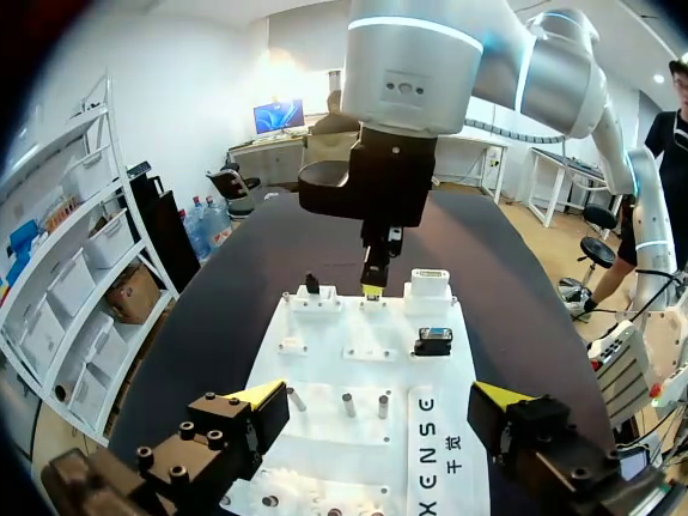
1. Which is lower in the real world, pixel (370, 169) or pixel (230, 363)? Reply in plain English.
It's pixel (230, 363).
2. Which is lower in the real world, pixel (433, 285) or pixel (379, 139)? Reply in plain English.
It's pixel (433, 285).
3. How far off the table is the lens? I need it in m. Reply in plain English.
The camera is at 0.247 metres.
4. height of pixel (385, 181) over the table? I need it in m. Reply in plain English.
Its height is 0.194 metres.
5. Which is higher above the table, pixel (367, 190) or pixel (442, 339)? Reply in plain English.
Pixel (367, 190) is higher.
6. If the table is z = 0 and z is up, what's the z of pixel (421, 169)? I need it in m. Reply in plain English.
Its height is 0.204 metres.
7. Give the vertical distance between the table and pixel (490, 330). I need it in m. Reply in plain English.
Its height is 0.000 metres.
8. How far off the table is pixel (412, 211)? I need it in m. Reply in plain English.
Its height is 0.169 metres.
